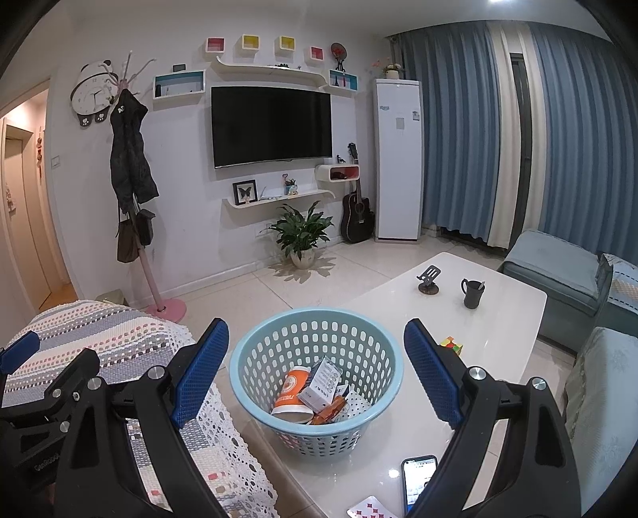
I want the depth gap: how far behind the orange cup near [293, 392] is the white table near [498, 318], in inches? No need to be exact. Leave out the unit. 13
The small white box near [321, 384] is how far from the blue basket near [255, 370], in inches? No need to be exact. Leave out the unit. 5
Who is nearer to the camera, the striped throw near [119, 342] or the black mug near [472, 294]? striped throw
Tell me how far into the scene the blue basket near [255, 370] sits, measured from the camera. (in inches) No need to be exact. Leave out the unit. 16
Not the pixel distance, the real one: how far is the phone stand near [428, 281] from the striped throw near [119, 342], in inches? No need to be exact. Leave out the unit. 39
